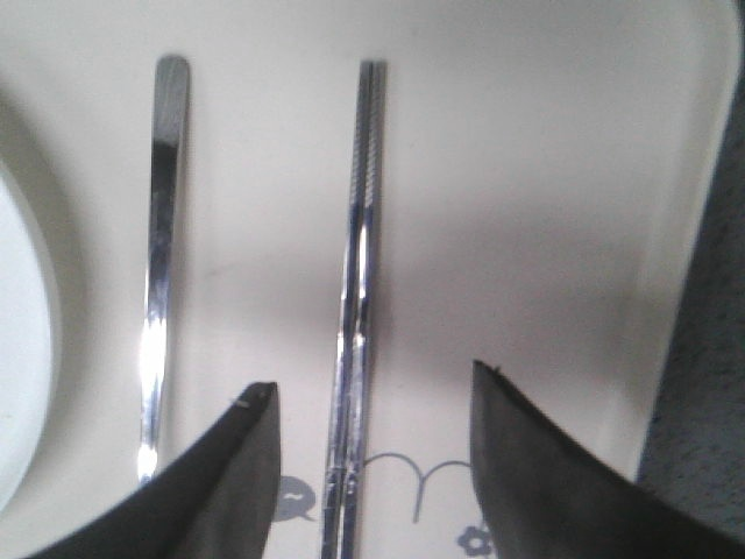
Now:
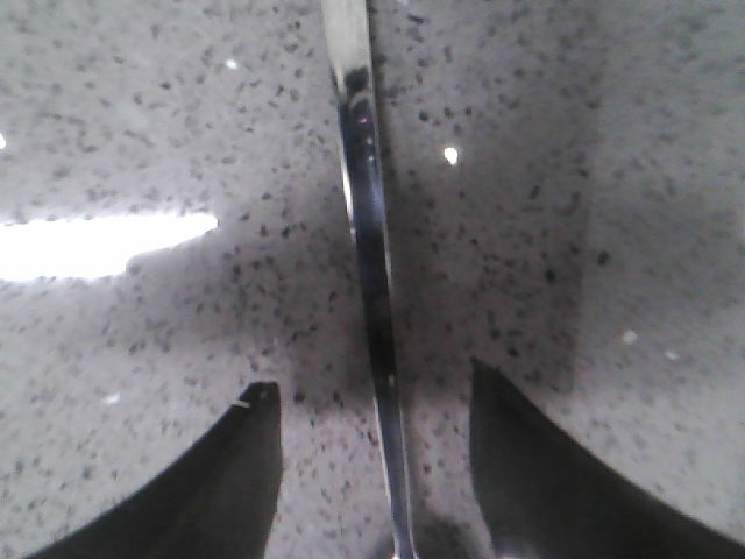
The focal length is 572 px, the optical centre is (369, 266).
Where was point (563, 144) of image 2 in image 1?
out of view
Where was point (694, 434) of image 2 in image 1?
out of view
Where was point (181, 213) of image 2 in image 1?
out of view
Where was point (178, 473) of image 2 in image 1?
on the gripper
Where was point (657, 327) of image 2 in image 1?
out of view
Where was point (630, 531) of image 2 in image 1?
on the gripper
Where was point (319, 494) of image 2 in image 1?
out of view
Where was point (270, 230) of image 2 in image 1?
out of view
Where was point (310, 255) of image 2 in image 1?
out of view
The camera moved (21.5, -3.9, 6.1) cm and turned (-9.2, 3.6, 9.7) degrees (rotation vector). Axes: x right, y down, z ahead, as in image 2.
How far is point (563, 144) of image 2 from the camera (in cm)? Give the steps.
Match in image 1: out of view, so can't triangulate
Depth ~ 12.6 cm
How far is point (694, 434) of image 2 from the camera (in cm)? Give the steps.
Match in image 1: out of view, so can't triangulate
Depth ~ 15.1 cm
